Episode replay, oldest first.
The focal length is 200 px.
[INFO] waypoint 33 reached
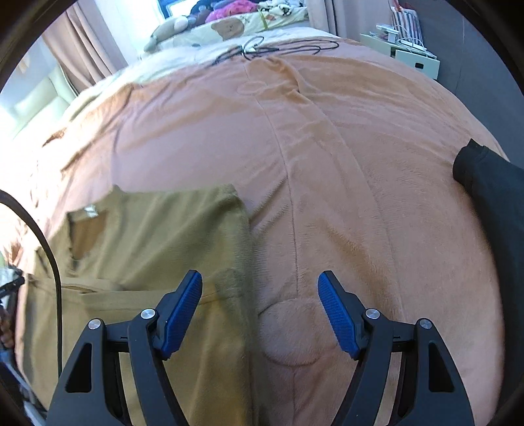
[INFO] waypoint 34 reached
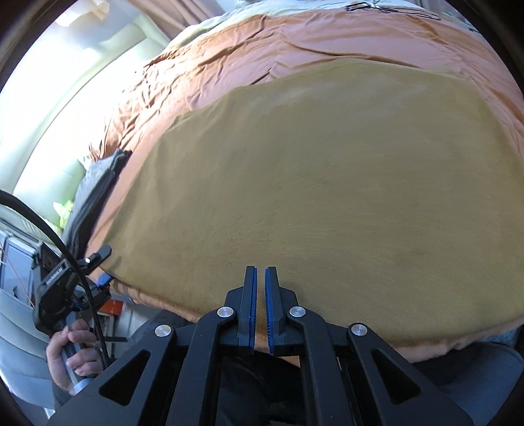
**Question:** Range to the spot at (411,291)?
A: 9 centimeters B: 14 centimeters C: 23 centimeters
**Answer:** A

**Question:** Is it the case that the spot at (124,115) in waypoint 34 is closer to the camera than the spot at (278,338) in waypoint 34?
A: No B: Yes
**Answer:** A

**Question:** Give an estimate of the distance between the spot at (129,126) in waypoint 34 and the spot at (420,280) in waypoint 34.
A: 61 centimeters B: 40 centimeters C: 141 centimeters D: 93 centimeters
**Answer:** D

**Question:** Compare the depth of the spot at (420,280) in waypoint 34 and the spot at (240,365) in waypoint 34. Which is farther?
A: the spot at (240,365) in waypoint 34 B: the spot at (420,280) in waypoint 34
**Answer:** A

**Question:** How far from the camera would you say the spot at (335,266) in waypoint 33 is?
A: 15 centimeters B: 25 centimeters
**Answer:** A

